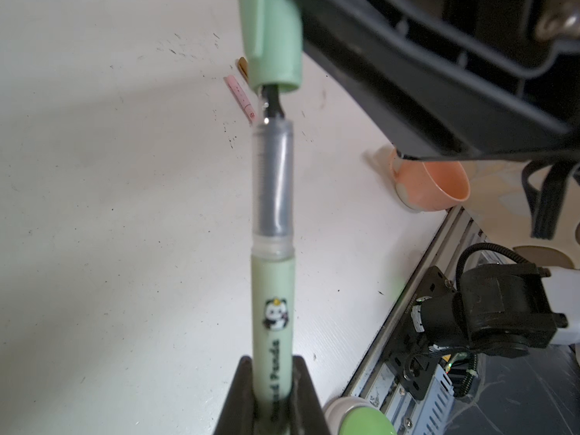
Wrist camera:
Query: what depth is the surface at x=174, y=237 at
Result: 28.2 centimetres
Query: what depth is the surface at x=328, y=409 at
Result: 28.1 centimetres
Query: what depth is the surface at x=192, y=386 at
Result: 23.5 centimetres
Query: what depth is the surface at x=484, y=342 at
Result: 29.5 centimetres
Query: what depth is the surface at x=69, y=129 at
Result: 27.4 centimetres
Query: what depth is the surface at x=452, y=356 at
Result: 40.5 centimetres
